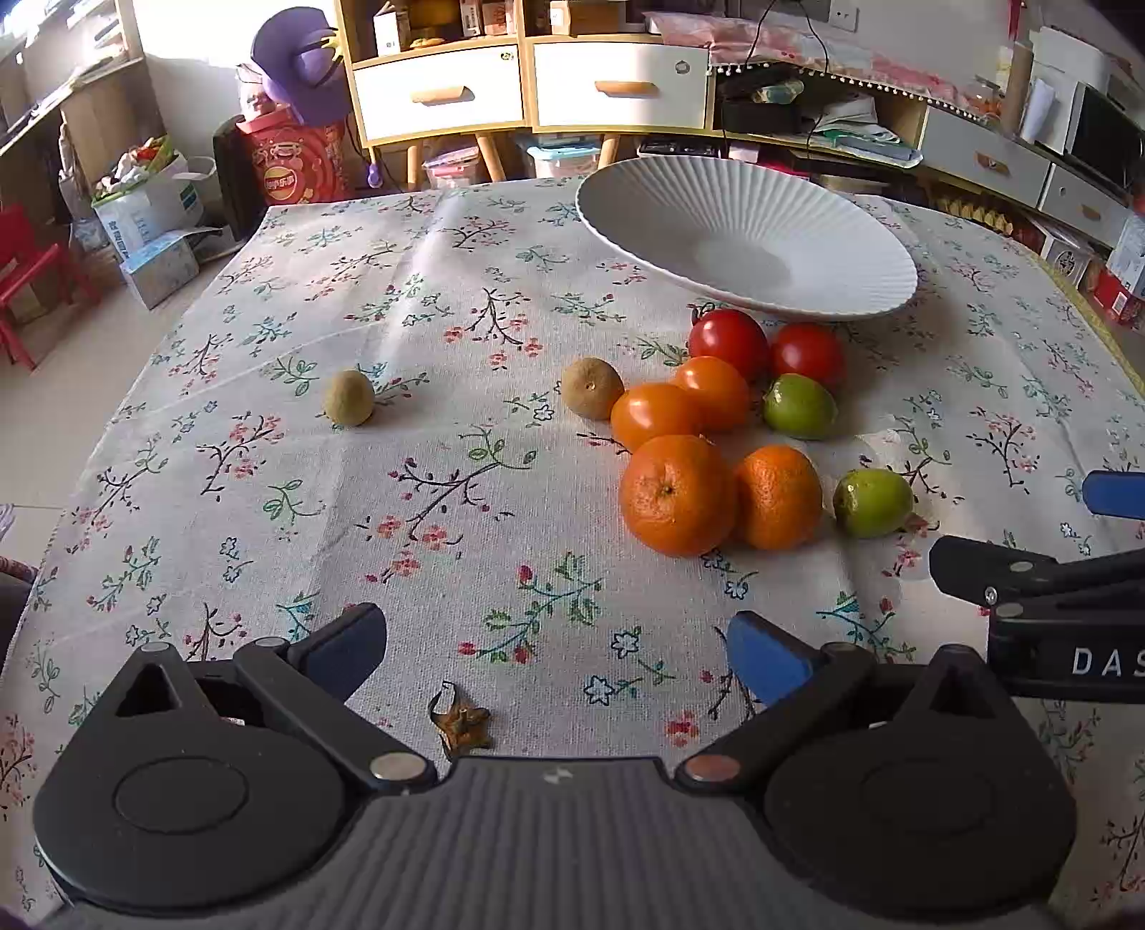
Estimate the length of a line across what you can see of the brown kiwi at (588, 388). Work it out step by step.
True size ≈ 2.5 cm
Edge pixels: (574, 414), (605, 361)
Apparent size = √((605 − 574)² + (414 − 361)²) = 61 px
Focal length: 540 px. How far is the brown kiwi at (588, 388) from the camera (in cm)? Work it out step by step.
Depth = focal length × true size / apparent size = 540 × 2.5 / 61 = 22.1 cm
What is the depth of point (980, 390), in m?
0.23
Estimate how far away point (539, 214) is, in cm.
34.8
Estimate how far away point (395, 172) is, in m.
1.08
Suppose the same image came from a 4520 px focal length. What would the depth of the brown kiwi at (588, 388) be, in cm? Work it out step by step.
Depth = focal length × true size / apparent size = 4520 × 2.5 / 61 = 185.2 cm
